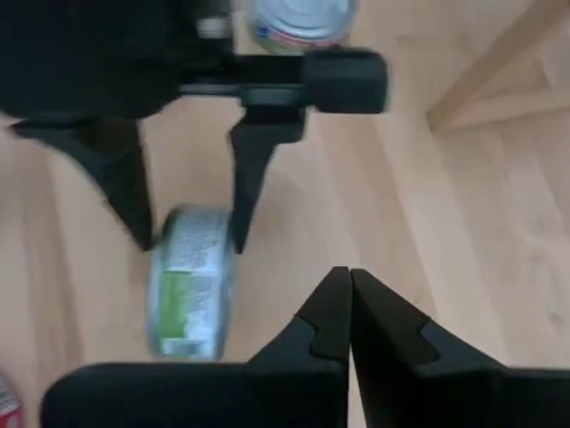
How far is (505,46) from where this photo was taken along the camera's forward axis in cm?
22.1

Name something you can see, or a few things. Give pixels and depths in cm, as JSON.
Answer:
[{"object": "can", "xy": [188, 296], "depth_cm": 17.9}]

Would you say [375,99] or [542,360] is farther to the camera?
[542,360]

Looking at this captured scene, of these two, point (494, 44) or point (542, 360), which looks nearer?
point (494, 44)

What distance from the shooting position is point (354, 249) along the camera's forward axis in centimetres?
28.0

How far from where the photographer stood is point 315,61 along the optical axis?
142 mm

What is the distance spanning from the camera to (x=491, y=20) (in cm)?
35.2

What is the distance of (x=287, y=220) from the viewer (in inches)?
10.99

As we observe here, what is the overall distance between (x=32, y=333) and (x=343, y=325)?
24.1 cm

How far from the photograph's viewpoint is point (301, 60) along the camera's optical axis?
0.16 m

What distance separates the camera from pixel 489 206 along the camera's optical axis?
30.4cm

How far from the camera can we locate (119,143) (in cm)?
18.5

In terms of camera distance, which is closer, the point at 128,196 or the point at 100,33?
the point at 100,33

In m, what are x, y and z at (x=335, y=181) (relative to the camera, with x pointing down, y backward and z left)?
(-0.025, -0.291, -0.039)

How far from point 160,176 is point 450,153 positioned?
0.750 ft

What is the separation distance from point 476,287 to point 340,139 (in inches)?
6.15

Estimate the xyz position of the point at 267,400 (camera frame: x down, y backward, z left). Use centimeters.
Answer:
(1.7, -3.5, 0.2)

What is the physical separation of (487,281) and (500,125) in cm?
14.0
